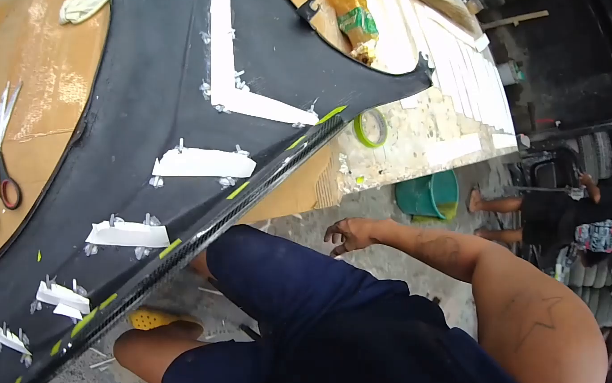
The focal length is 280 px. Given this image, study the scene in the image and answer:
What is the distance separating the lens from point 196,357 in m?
0.404

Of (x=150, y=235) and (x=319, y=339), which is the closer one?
(x=150, y=235)

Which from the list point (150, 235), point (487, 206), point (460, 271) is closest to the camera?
point (150, 235)

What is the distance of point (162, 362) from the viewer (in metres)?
0.374

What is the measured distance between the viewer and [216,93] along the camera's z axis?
409 millimetres

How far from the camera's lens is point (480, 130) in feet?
2.910

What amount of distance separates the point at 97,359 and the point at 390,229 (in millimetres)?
1085

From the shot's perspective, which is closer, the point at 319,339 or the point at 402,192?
the point at 319,339

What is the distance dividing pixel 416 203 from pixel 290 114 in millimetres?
1066

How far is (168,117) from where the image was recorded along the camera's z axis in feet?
1.181

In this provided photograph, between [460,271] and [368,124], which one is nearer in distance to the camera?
[460,271]

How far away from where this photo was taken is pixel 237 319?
0.943 m

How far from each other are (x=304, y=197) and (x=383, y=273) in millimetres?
1018

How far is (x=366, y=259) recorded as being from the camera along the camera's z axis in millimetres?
1283

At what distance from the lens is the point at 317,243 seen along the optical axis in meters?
1.135

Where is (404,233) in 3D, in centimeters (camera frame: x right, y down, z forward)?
(17.7, 7.5, 46.6)

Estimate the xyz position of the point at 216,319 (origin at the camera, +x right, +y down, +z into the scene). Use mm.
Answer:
(-320, 473, 896)

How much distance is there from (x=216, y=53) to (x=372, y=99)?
0.286 meters

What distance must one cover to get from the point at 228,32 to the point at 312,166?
29.2 centimetres

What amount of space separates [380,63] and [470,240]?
49.6 centimetres

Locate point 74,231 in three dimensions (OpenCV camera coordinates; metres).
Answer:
(-0.320, 0.060, 0.279)

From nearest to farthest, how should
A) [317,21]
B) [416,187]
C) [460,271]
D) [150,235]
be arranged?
[150,235]
[460,271]
[317,21]
[416,187]

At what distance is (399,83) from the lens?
49.3 centimetres
